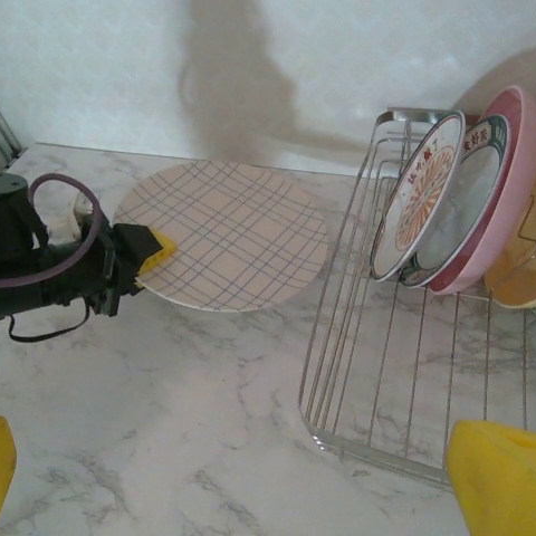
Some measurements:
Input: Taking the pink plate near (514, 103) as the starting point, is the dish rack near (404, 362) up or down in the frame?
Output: down
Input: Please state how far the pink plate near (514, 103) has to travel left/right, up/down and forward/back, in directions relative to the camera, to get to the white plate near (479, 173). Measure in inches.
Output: left: 0.4, down: 2.1, forward: 1.3
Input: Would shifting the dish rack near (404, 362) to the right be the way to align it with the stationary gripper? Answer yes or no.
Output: no
